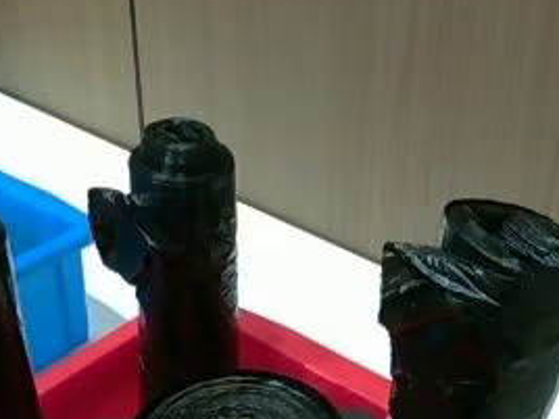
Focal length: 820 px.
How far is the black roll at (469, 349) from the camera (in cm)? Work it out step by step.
Real size ≈ 5.1 cm
Opposite edges: (381, 311), (557, 388)
Size in pixels = √((557 − 381)² + (388 − 311)²) = 192 px
Depth = focal length × real size / size in pixels = 820 × 5.1 / 192 = 21.8 cm
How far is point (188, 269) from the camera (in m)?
0.294
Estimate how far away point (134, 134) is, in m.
0.662
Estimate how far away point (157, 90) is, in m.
0.620
